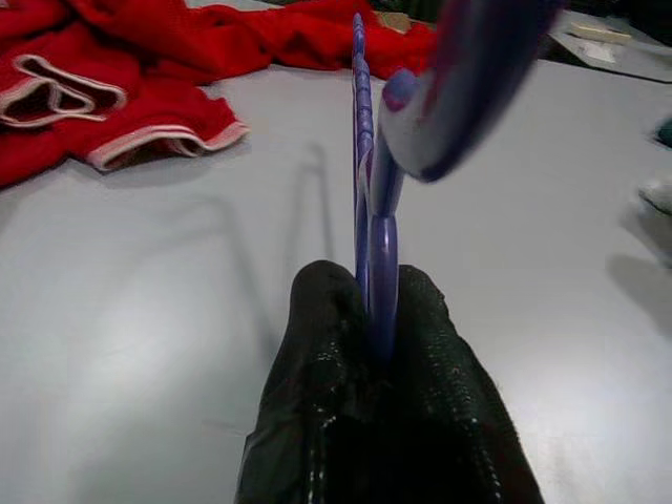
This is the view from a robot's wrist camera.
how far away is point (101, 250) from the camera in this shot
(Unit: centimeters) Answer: 21.5
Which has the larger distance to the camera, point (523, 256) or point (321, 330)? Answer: point (523, 256)
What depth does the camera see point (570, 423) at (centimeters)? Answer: 18.8
